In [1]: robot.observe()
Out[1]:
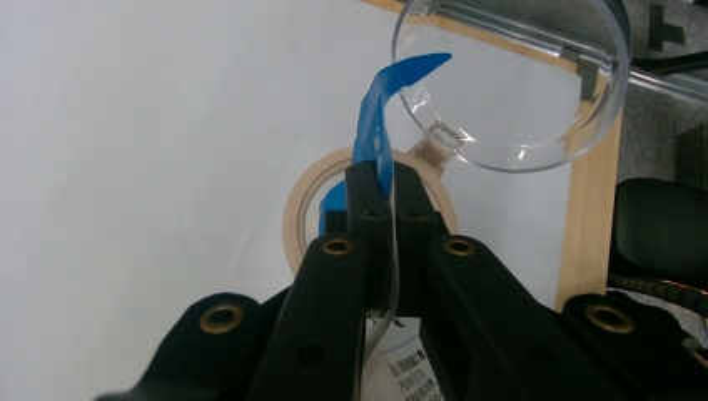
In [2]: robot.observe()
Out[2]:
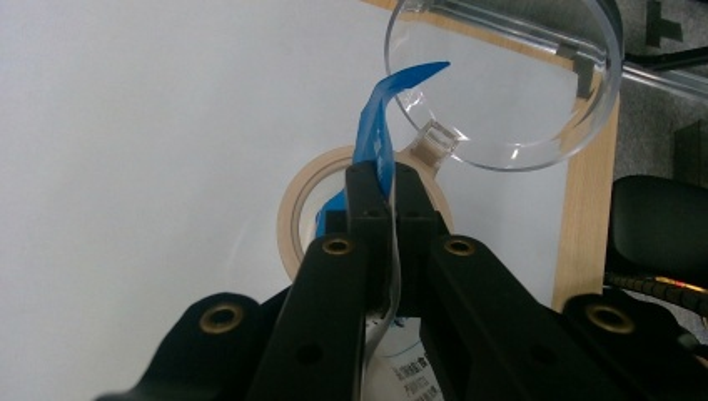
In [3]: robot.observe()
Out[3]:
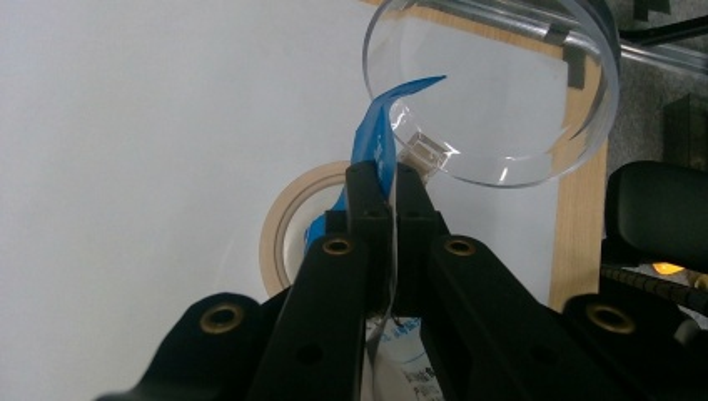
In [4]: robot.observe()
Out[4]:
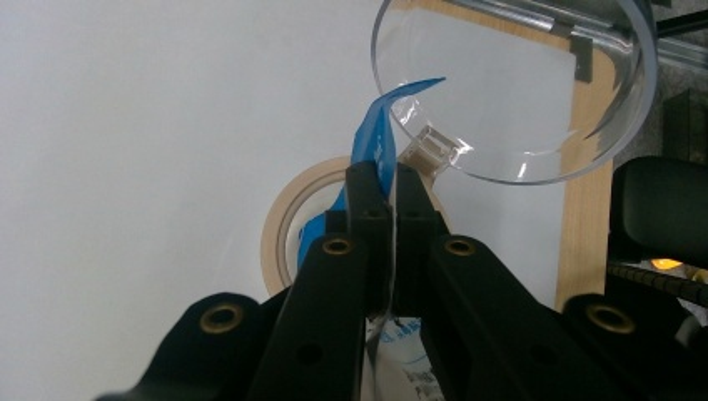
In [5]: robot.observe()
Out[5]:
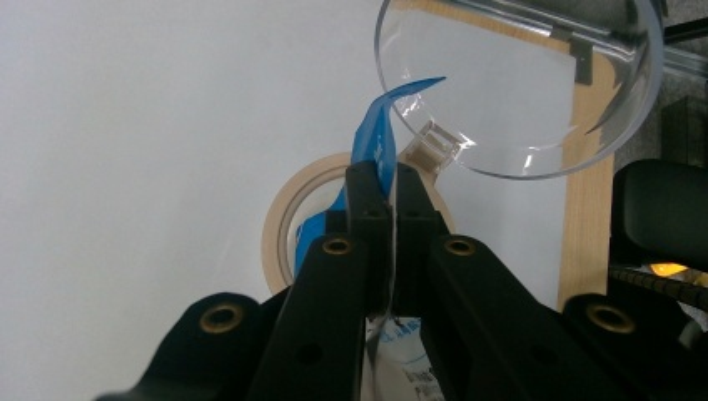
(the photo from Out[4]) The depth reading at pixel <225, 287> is 9 in.
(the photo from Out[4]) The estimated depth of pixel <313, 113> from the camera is 10 in.
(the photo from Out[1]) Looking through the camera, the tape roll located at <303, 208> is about 6 in away.
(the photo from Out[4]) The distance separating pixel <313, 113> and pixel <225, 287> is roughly 5 in.
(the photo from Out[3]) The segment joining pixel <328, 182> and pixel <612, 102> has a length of 4 in.
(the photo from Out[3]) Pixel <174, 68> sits 10 in from the camera.
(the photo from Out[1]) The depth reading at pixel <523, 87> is 12 in.
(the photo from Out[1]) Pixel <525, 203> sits 11 in from the camera.
